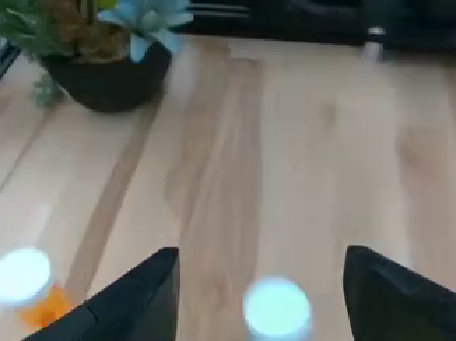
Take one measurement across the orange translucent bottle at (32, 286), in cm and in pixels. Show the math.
Actual size ~ 2.3 cm
Edge pixels: (3, 305), (52, 274)
Apparent size = sqrt((52 - 3)**2 + (305 - 274)**2) = 58 px
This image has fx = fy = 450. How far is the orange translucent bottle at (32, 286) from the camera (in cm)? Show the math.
Depth = focal length * actual size / apparent size = 450 * 2.3 / 58 = 17.8 cm
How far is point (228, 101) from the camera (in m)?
0.355
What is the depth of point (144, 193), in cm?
29.7
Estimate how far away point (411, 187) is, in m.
0.295
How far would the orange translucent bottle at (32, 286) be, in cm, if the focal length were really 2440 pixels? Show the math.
Depth = focal length * actual size / apparent size = 2440 * 2.3 / 58 = 96.8 cm
